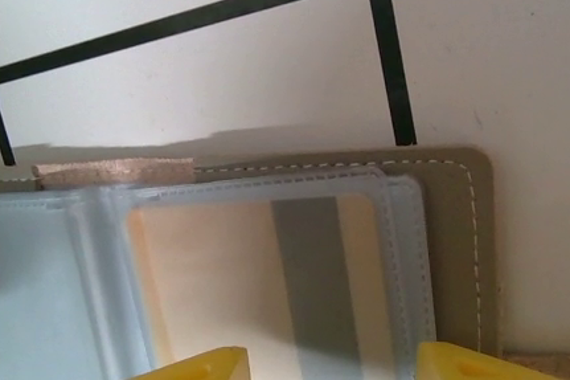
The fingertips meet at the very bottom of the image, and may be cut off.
- In order to align with the tan credit card @ <217, 280>, should the arm translate left or right?
= left
- how far forward must the claw go to be level with the tan credit card @ <217, 280>
Measure in cm. Just the number.
= 2.4
